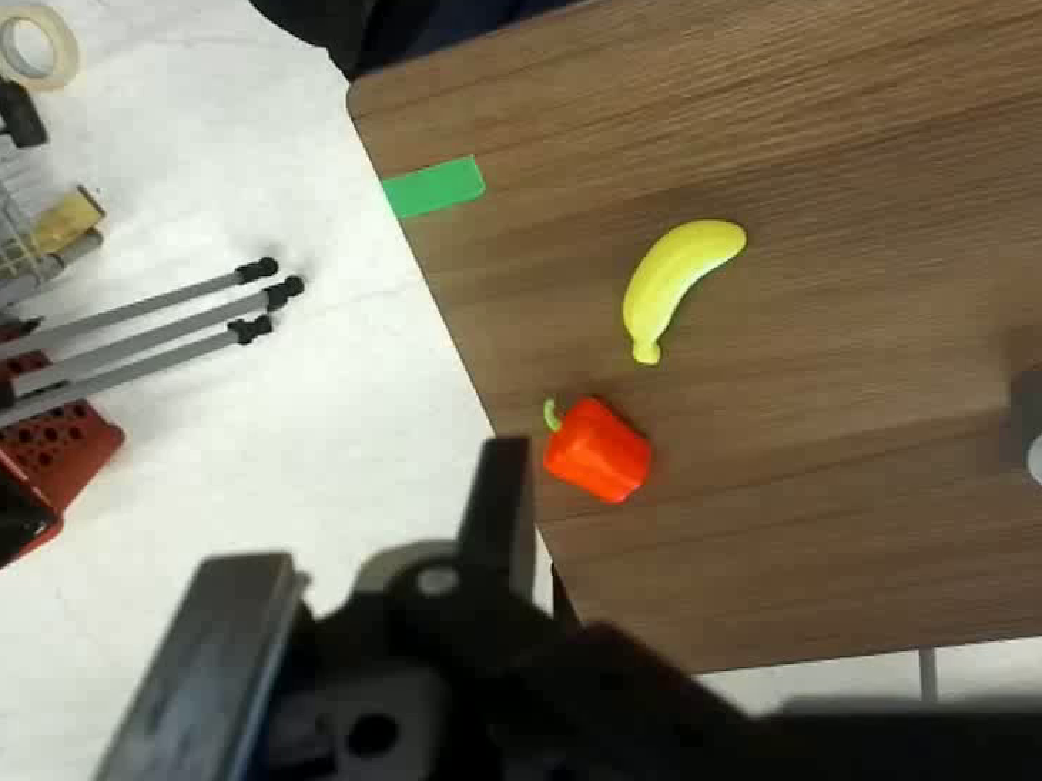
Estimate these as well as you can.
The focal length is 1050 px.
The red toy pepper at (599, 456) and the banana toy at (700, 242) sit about 14.0 centimeters from each other.
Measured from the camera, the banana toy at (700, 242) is 56.2 centimeters away.
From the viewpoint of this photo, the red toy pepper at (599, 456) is 61.0 centimeters away.
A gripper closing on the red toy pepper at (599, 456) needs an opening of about 6.5 centimeters.
